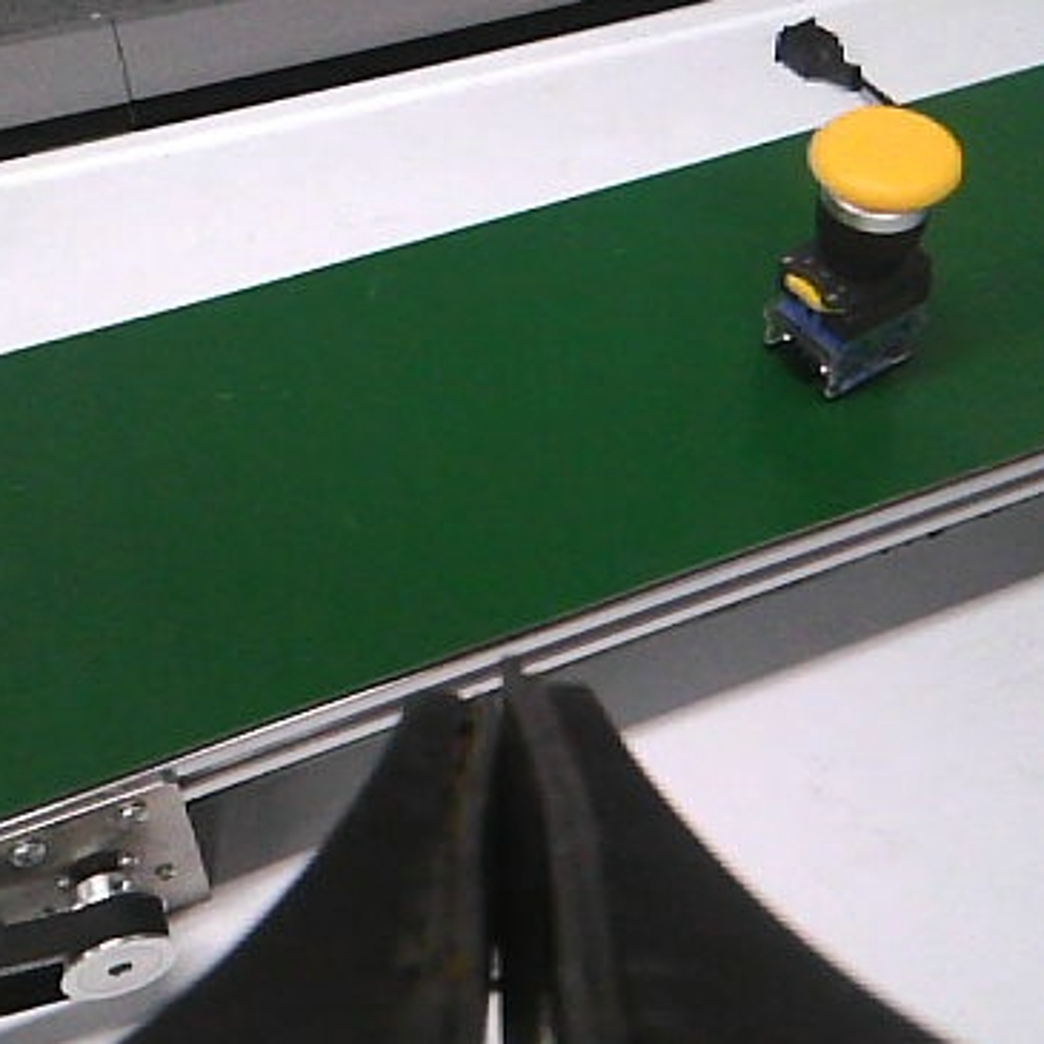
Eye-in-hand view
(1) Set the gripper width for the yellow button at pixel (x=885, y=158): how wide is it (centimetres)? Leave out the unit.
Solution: 3.5
